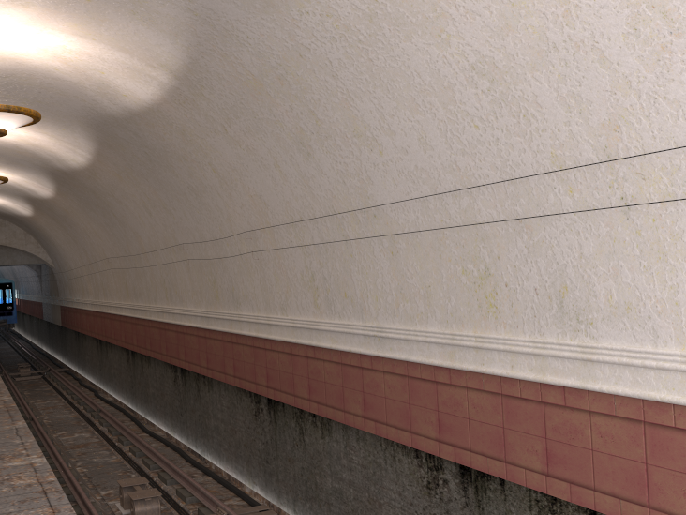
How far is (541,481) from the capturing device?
16.7 feet

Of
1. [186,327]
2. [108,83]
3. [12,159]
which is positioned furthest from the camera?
[12,159]

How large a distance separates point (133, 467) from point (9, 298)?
33.4 m

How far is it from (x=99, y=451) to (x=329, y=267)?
8004mm

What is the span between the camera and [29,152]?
13.4 meters

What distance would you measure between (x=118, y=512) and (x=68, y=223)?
10032 millimetres

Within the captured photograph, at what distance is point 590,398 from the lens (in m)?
4.66

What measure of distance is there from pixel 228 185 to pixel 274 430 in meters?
2.86

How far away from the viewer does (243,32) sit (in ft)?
19.9

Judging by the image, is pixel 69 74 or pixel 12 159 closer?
pixel 69 74

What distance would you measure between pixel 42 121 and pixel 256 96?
5.25 meters

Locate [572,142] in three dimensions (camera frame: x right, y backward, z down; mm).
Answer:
(1179, -4351, -594)

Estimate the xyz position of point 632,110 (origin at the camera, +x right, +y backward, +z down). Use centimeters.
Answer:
(134, -393, -68)

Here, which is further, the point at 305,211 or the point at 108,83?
the point at 108,83

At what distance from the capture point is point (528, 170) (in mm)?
4741

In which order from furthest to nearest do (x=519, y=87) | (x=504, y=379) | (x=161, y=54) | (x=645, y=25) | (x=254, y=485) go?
(x=254, y=485), (x=161, y=54), (x=504, y=379), (x=519, y=87), (x=645, y=25)

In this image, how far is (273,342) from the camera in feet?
29.9

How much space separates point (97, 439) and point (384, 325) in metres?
9.73

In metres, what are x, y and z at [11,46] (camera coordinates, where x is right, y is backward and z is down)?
(-3.15, -7.80, -2.01)

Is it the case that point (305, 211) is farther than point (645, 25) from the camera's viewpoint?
Yes

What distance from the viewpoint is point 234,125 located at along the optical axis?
25.1 ft

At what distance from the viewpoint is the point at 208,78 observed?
23.5 ft

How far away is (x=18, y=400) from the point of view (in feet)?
61.5
